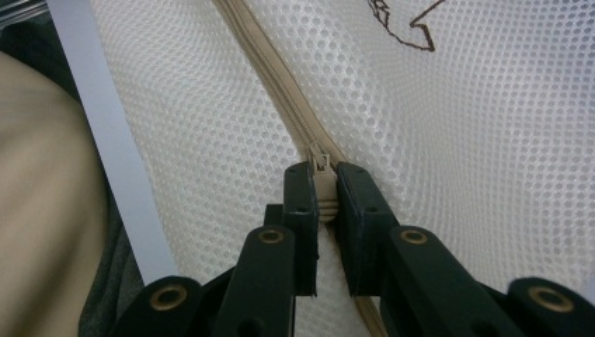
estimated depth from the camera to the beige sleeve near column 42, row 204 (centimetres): 18.6
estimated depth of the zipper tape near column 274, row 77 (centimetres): 11.1
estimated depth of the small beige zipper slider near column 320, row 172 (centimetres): 9.8
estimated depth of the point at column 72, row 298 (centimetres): 19.0
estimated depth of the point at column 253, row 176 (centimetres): 11.2
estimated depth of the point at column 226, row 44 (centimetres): 13.3
